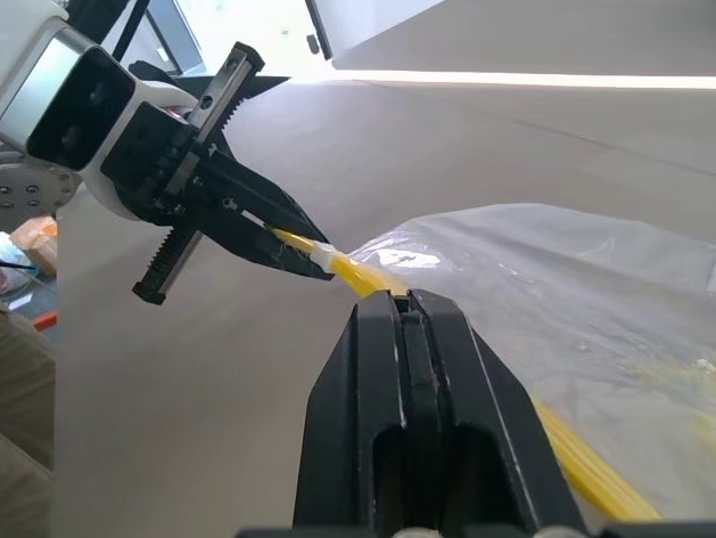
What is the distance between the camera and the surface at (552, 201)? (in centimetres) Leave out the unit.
27.9
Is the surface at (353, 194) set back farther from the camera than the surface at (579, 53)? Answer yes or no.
No.
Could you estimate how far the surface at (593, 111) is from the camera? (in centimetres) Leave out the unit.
34.6
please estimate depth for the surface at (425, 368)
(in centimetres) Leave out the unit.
6.8
